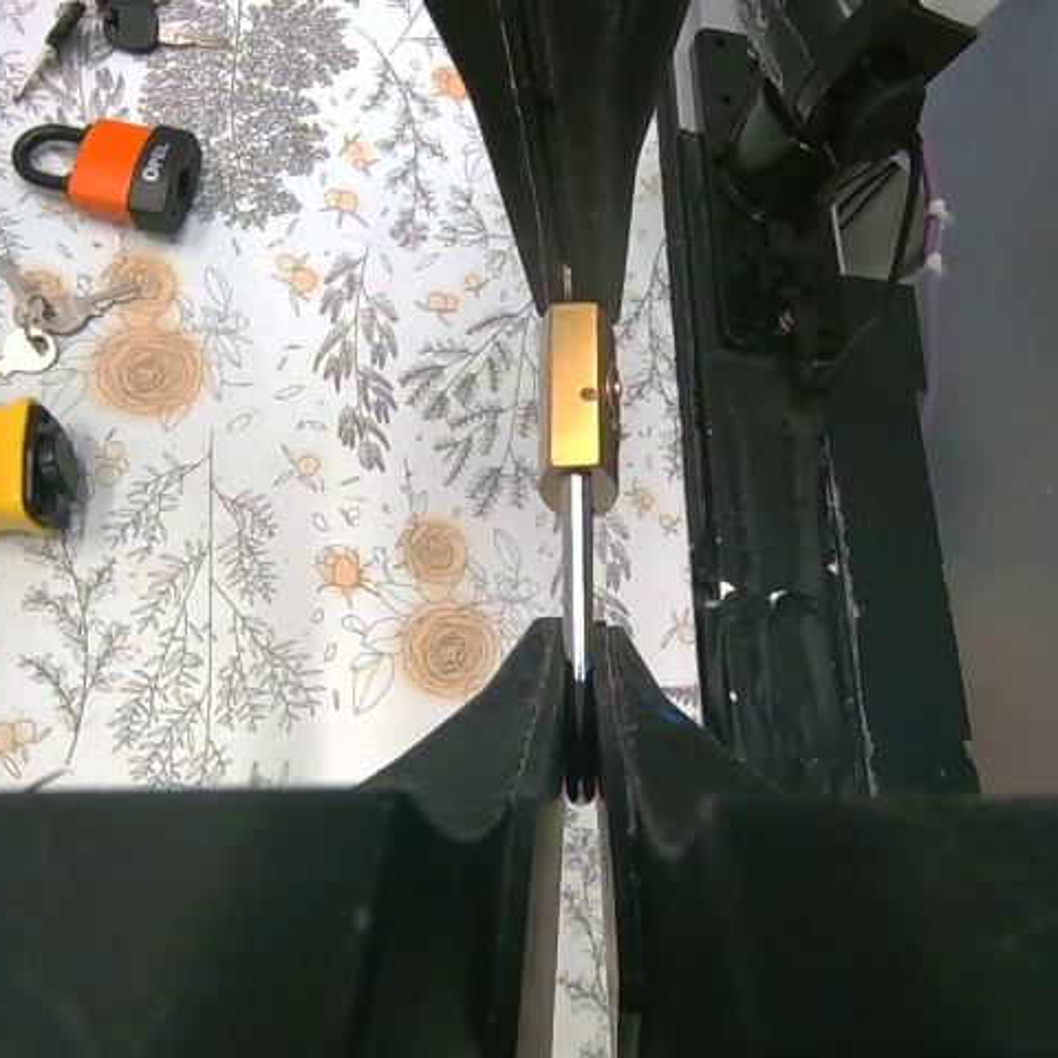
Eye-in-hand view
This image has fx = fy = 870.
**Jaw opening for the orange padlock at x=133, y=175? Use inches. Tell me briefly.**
Width-wise, the orange padlock at x=133, y=175 comes in at 1.6 inches.

